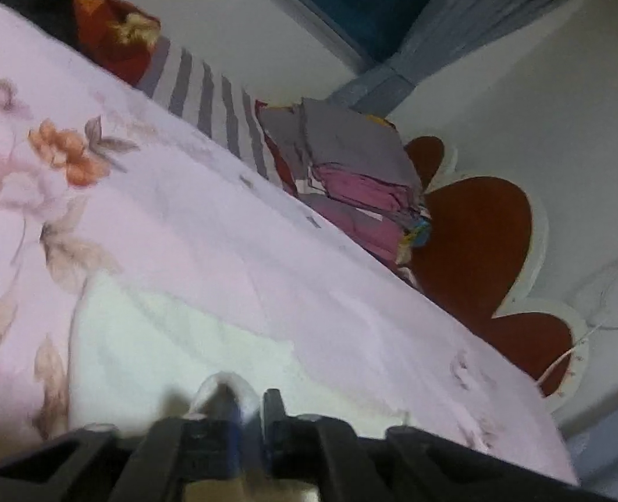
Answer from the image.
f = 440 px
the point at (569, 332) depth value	1.149m
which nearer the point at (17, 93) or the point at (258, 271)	the point at (17, 93)
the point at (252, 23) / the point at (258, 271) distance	1.578m
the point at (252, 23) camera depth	1.575m
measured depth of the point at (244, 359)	0.243m
